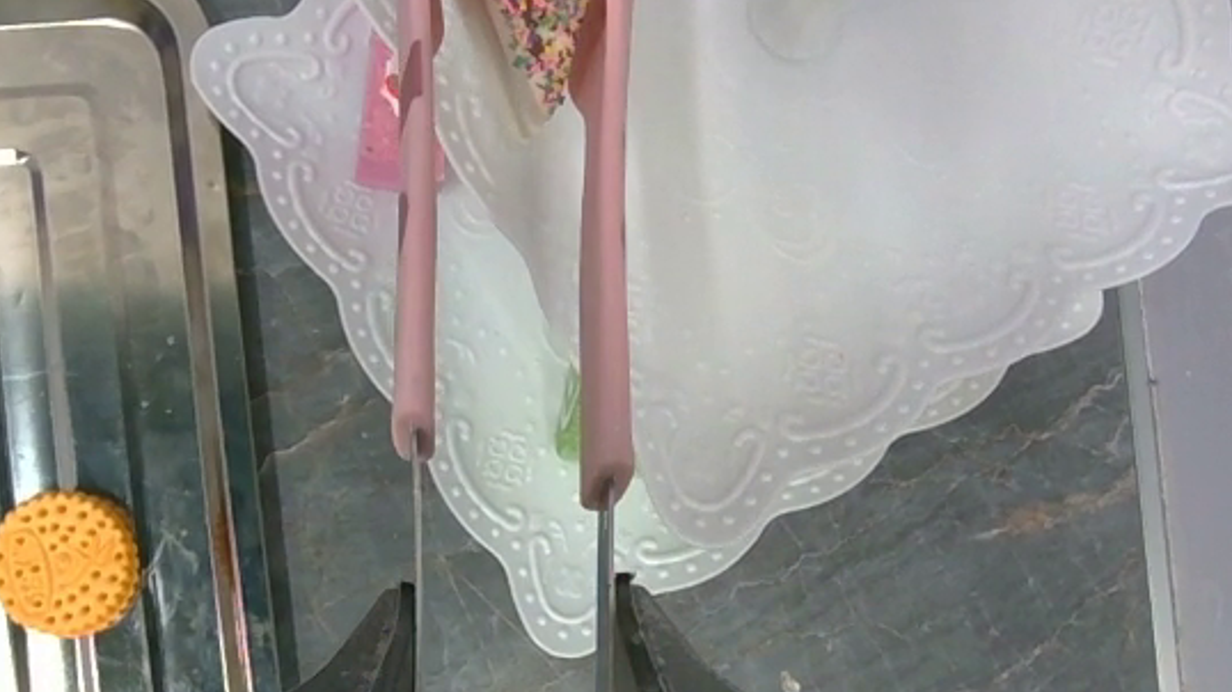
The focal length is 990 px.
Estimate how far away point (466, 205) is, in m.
0.36
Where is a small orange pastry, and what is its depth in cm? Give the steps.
Location: (67, 539)
Edges: (64, 491), (64, 635)
Apparent span = 635 - 491 = 144 px
Actual span ≈ 4.8 cm
Distance = focal length * actual span / apparent span = 990 * 4.8 / 144 = 33.0 cm
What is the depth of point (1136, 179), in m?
0.23
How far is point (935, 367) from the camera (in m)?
0.23
